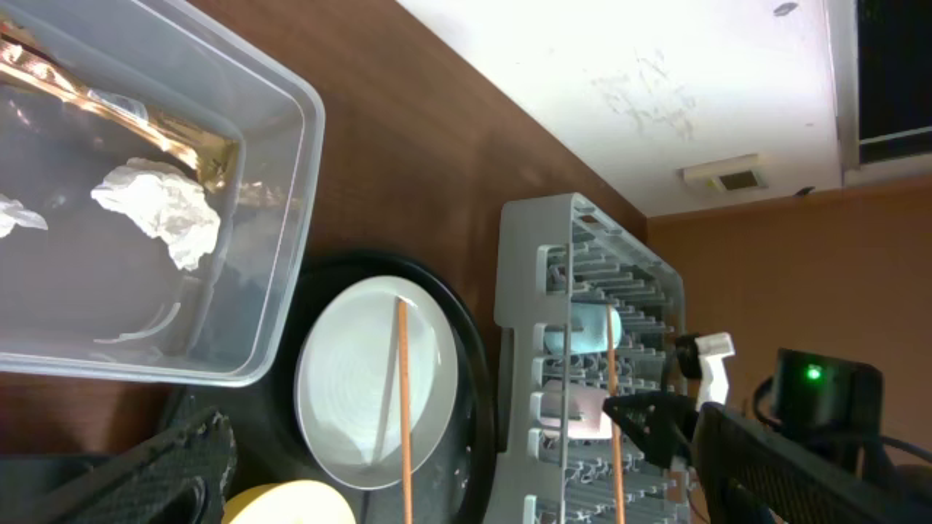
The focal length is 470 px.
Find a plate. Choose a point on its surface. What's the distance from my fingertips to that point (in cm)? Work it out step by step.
Where the fingertips would meet: at (462, 430), depth ≈ 9.5 cm
Plate: at (347, 405), depth ≈ 41.5 cm
Ahead = object depth - fingertip depth = 41.5 - 9.5 = 32.0 cm
Right of the fingertips ≈ -10.4 cm
Down from the fingertips ≈ 9.1 cm
Straight-line distance = √(ahead² + right² + down²) = √(32.0² + (-10.4)² + 9.1²) = 34.9 cm
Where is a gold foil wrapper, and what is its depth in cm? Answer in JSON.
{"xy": [206, 152], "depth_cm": 31.5}
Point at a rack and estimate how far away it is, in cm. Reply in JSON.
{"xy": [571, 271], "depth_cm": 55.7}
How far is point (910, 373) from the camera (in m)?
0.780
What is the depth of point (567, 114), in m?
0.719
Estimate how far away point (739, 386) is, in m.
0.924
